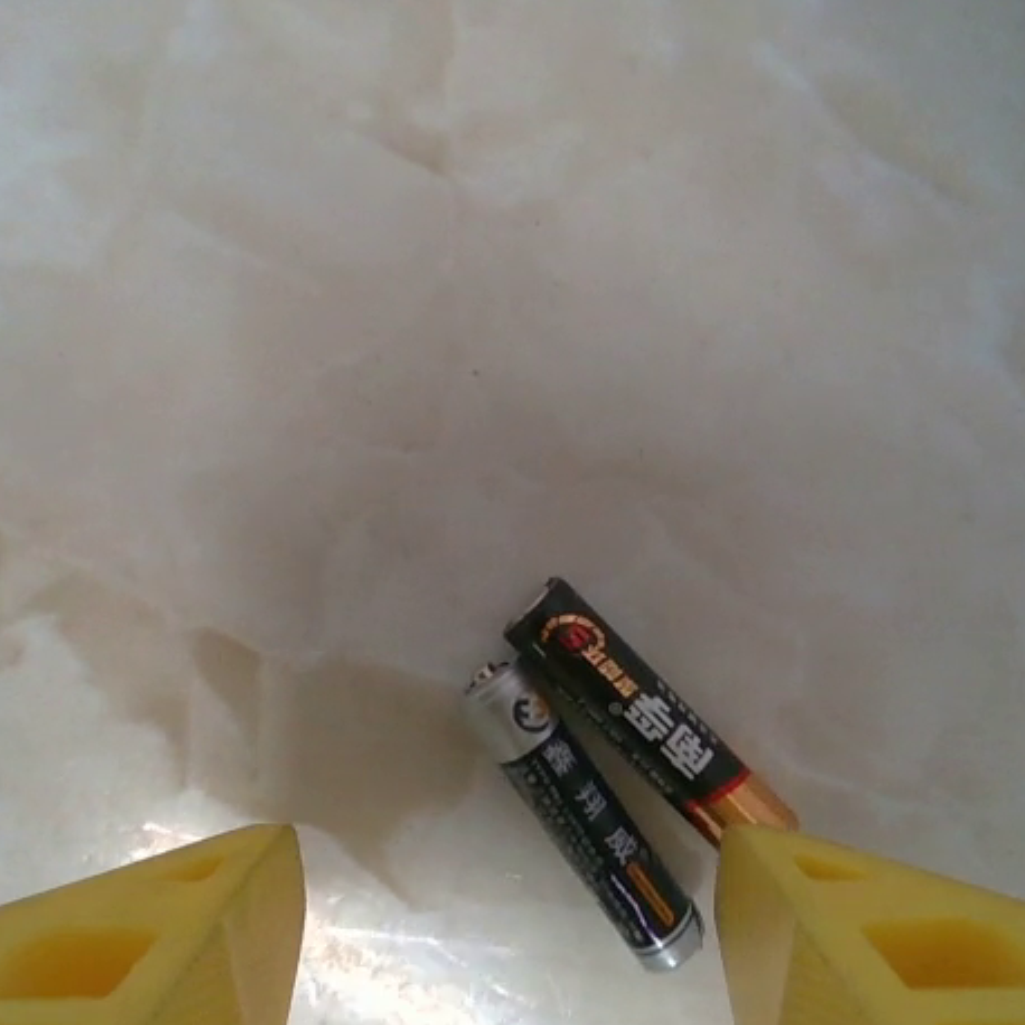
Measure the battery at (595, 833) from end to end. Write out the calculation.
Physical size ≈ 4.4 cm
Edge pixels: (478, 671), (685, 958)
Size in the image = √((685 - 478)² + (958 - 671)²) = 354 px
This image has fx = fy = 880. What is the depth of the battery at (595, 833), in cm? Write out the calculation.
Depth = focal length · physical size / size in the image = 880 · 4.4 / 354 = 10.9 cm
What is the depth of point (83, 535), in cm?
11.2
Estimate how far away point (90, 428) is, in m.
0.111
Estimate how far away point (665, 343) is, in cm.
11.0
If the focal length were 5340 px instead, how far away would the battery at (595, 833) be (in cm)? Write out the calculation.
Depth = focal length · physical size / size in the image = 5340 · 4.4 / 354 = 66.4 cm
